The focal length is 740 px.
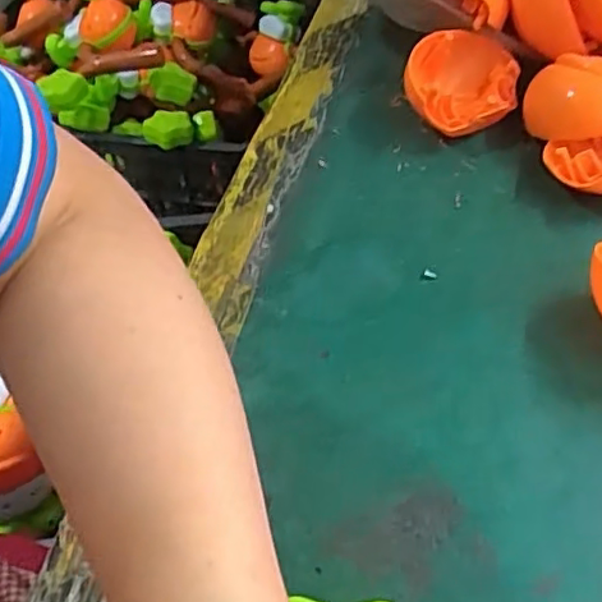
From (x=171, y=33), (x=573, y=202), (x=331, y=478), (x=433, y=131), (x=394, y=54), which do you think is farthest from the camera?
(x=171, y=33)

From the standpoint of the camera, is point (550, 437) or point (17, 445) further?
point (17, 445)

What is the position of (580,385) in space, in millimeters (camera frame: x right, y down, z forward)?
(140, 42, 369)

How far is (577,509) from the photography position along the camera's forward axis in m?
0.325

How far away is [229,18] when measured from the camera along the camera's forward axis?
129.9 centimetres

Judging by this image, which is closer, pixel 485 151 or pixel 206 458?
pixel 206 458

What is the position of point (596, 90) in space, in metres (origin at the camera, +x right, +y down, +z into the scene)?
(0.190, -0.136, 0.470)

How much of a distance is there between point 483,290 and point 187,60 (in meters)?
0.937

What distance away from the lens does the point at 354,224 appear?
47.1 cm

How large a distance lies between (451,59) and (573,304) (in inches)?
8.96

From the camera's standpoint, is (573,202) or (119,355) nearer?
(119,355)

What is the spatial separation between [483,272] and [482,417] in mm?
100

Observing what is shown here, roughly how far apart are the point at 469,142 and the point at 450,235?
96 millimetres

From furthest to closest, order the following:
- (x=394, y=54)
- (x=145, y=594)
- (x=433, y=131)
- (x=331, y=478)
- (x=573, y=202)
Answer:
(x=394, y=54)
(x=433, y=131)
(x=573, y=202)
(x=331, y=478)
(x=145, y=594)

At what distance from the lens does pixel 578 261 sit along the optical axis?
1.394 feet

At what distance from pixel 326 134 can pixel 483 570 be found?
0.329m

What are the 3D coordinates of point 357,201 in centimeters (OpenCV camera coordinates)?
(3.7, -6.6, 48.7)

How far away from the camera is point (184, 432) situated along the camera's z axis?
0.222 m

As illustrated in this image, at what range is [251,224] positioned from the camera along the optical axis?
0.471 metres

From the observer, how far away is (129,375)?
8.87 inches

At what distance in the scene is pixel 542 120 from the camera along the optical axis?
0.495 meters

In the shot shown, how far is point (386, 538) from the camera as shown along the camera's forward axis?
327 mm

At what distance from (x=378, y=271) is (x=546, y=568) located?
0.624ft
